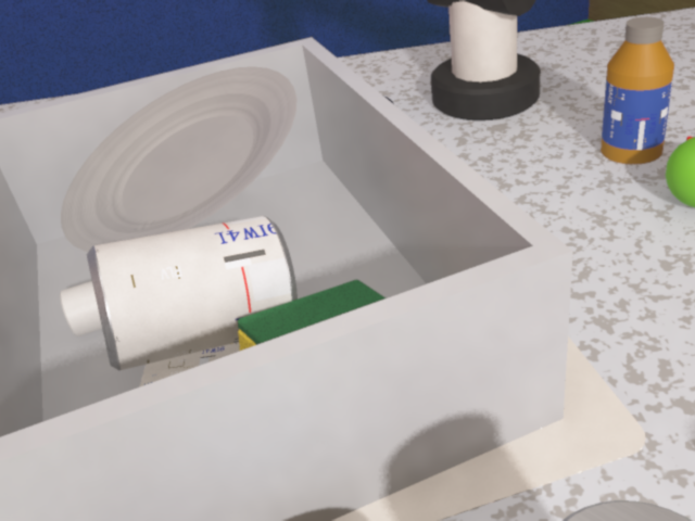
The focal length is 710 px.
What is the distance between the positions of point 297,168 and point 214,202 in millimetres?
245

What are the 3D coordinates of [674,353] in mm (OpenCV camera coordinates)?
(206, 58, 435)

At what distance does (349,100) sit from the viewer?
1.829 feet

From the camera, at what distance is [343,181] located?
25.78 inches

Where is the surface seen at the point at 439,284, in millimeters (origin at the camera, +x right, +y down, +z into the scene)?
(43, 11, 330)

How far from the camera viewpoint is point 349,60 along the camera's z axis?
3.083 ft

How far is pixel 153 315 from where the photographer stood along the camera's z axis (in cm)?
39.3

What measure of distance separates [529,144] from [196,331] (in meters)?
0.41

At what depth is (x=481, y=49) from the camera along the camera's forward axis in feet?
2.35

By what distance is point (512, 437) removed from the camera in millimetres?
396

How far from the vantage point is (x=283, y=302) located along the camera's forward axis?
16.59 inches

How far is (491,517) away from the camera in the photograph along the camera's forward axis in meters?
0.36

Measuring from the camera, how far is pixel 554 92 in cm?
77.3

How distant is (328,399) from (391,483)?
0.264 feet

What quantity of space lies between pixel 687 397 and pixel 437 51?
63.5 cm

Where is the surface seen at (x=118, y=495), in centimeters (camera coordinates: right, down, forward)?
(-9.8, 10.1, 31.1)

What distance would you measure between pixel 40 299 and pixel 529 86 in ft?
1.66

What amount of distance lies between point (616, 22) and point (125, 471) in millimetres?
872
